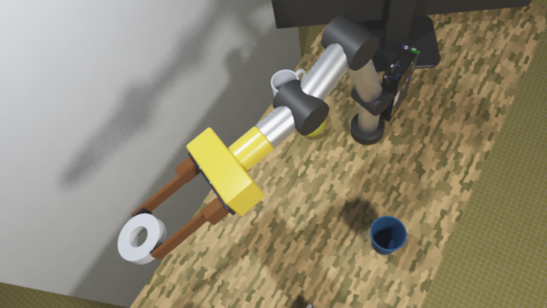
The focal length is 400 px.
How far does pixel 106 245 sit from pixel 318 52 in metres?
0.84

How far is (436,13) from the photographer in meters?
0.94

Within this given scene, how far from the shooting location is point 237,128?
5.291ft

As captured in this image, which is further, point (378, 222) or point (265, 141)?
point (378, 222)

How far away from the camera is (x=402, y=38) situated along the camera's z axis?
3.223ft

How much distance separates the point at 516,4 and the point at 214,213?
2.786 feet

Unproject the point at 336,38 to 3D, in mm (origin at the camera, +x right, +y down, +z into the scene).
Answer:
(92, -170, 586)

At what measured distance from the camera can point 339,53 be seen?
1.909 feet

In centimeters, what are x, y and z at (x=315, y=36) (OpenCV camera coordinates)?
(20.7, -57.8, 197.2)

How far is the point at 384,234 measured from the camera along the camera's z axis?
834 millimetres

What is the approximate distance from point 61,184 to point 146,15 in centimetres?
44.6

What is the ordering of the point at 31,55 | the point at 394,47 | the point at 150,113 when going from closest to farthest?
the point at 31,55 < the point at 394,47 < the point at 150,113

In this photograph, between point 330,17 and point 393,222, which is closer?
point 393,222

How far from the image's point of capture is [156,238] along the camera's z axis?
0.57 m

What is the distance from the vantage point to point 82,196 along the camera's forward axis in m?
1.02

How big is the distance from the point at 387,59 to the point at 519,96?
996mm

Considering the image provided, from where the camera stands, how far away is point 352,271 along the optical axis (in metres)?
0.81
